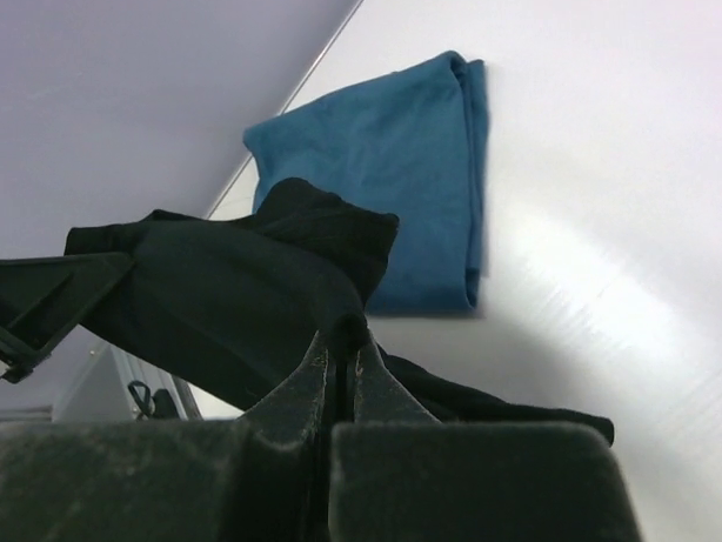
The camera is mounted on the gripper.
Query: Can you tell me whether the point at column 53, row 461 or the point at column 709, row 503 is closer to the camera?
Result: the point at column 53, row 461
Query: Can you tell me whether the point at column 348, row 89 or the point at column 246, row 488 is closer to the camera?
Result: the point at column 246, row 488
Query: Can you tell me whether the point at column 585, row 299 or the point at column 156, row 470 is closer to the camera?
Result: the point at column 156, row 470
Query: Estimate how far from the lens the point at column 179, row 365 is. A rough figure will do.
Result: 28 centimetres
